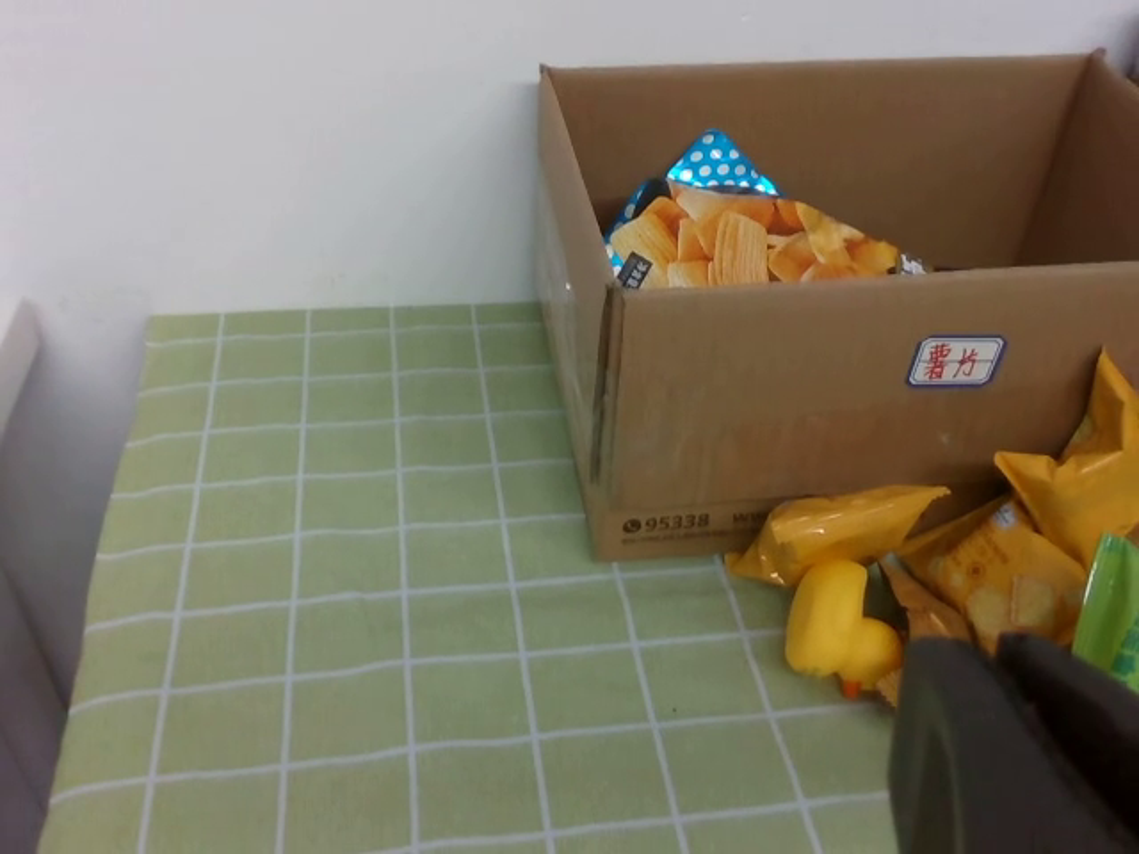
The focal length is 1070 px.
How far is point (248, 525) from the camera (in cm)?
51.1
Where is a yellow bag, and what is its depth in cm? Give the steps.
Position in the image: (860, 525)
Edge pixels: (727, 565), (948, 491)
Size in the image = √((948 − 727)² + (565 − 491)²) = 233 px
True size ≈ 10.5 cm
Distance from the camera = focal length × true size ÷ size in the image = 1070 × 10.5 ÷ 233 = 48.2 cm
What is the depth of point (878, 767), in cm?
42.4
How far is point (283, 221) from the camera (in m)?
0.609
